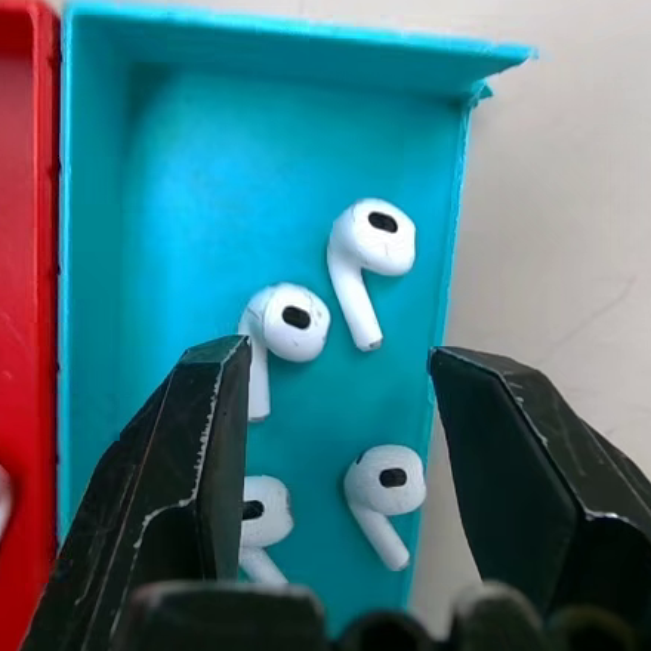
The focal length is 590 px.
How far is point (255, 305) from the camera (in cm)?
12.6
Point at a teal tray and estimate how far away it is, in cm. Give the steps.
Location: (193, 160)
Edge pixels: (60, 295), (444, 336)
Apparent size = √((444 - 60)² + (336 - 295)²) = 386 px
Physical size ≈ 8.1 cm
Depth = focal length · physical size / apparent size = 590 · 8.1 / 386 = 12.4 cm
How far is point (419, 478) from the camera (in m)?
0.13
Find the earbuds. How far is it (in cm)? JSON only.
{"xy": [369, 265], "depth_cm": 12.2}
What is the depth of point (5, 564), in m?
0.14
